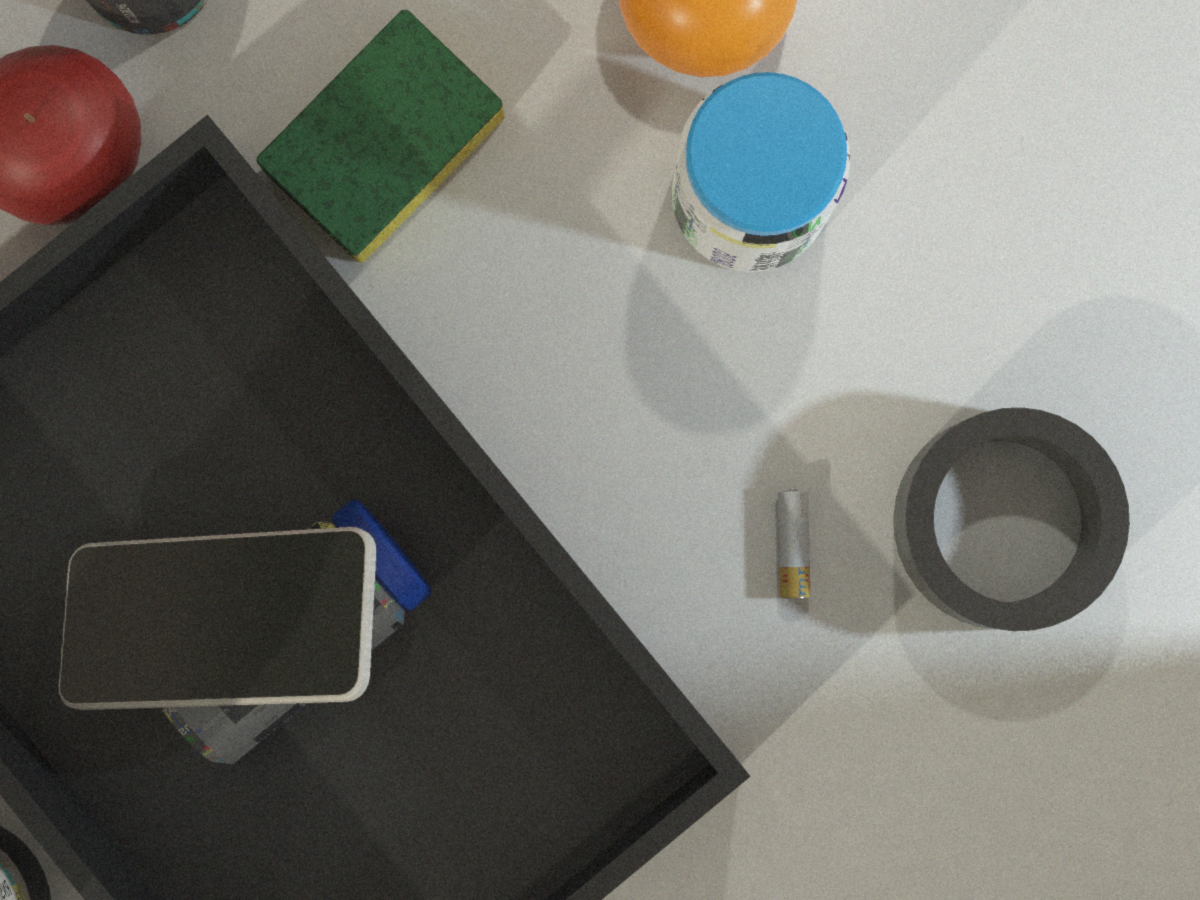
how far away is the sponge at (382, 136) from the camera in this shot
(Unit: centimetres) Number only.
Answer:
115.4
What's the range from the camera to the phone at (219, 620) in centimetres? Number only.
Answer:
109.9
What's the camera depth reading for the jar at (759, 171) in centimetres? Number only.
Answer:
106.5
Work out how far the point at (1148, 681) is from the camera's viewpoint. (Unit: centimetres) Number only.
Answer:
117.4
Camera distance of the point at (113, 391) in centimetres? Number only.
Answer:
117.9
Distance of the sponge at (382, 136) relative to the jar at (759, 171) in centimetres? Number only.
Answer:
19.3
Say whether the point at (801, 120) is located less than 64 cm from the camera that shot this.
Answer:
No
